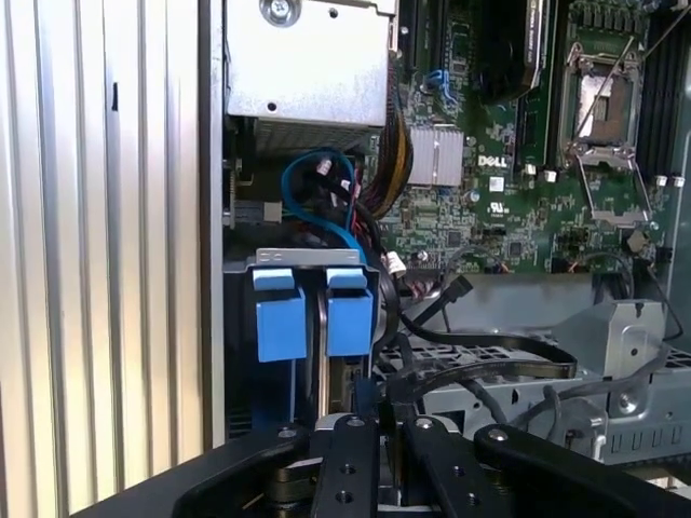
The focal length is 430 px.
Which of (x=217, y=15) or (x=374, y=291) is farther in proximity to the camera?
(x=374, y=291)

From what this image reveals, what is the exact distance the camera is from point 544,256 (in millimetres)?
369

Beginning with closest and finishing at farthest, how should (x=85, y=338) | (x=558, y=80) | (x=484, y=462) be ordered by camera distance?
1. (x=484, y=462)
2. (x=85, y=338)
3. (x=558, y=80)

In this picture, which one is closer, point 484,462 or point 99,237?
point 484,462

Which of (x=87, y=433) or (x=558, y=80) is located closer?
(x=87, y=433)

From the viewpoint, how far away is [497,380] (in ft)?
0.944

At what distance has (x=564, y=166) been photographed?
1.184 feet

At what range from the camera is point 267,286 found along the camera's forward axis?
0.174 m

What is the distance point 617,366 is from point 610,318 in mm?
35

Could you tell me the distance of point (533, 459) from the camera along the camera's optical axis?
0.319 ft

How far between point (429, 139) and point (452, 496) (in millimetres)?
277

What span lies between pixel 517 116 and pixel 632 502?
1.052 ft

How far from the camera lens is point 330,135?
189 mm

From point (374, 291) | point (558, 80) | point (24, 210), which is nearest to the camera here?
point (374, 291)

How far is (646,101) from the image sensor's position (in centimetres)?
36.9

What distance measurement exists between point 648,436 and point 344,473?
1.086ft

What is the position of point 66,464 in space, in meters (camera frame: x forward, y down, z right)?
(0.317, 0.151, -0.210)

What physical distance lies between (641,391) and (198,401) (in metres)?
0.335

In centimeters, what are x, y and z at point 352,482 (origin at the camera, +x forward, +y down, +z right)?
(8.6, 4.4, 0.1)

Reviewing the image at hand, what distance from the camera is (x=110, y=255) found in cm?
30.6

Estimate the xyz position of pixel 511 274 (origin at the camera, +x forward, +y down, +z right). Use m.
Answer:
(0.376, 0.010, 0.146)

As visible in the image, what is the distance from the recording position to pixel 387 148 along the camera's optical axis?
9.75 inches

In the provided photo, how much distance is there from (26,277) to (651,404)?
460 mm
